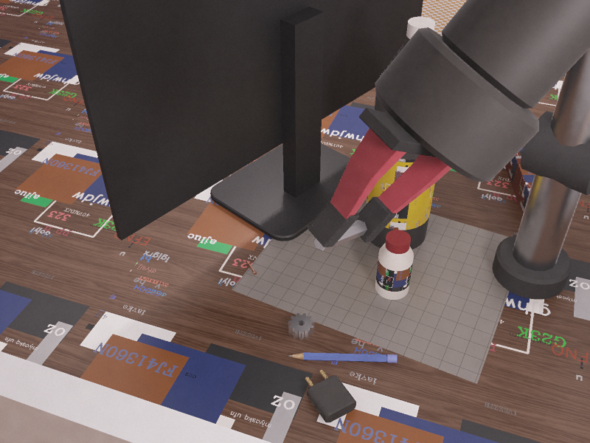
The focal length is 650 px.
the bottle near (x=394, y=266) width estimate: 4cm.
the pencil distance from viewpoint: 75cm.
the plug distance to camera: 70cm.
